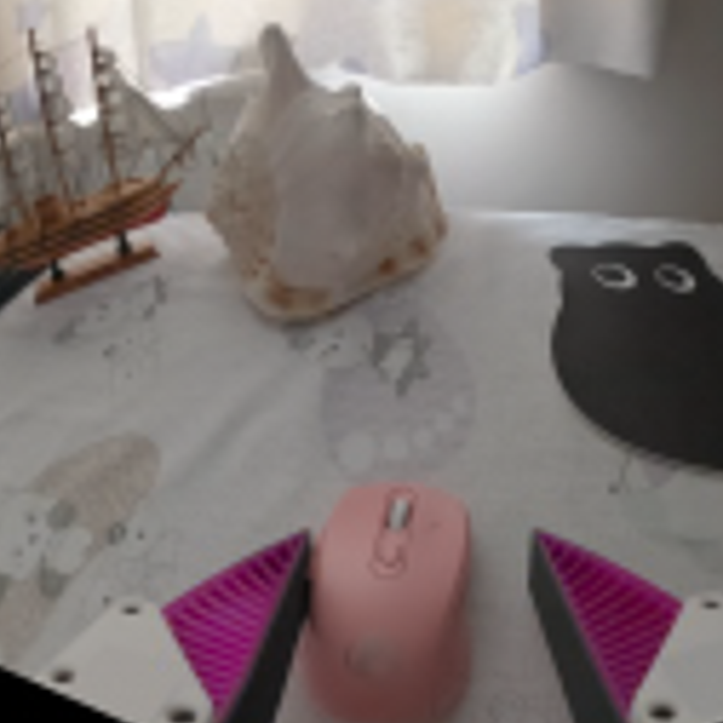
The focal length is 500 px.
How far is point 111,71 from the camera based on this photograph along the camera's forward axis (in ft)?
1.040

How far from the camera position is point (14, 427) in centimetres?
28.0

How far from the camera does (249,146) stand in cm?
32.7

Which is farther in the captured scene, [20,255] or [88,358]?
[20,255]

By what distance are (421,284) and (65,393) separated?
0.270m

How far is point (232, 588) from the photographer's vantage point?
0.120m

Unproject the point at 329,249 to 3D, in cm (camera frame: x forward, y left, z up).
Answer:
(32.2, 2.1, 7.2)

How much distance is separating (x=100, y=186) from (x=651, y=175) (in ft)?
2.249

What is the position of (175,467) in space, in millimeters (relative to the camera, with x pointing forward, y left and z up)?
(254, 102, -57)

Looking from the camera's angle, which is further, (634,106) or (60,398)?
(634,106)

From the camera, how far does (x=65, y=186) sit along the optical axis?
0.355 m

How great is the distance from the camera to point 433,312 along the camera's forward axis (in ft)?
1.112

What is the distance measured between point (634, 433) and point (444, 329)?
0.451ft

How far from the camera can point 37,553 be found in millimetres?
210

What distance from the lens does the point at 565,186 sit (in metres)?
0.640

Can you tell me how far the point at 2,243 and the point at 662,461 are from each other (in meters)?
0.515

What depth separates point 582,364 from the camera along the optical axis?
288mm

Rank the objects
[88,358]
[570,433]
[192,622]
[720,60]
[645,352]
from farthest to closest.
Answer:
[720,60] → [88,358] → [645,352] → [570,433] → [192,622]

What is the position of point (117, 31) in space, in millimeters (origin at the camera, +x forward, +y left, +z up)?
(526, 365, 455)

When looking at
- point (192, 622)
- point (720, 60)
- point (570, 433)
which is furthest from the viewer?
point (720, 60)

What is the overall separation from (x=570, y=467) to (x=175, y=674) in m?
0.212

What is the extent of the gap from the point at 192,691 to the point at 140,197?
0.413 m

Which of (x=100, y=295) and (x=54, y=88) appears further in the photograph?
(x=100, y=295)
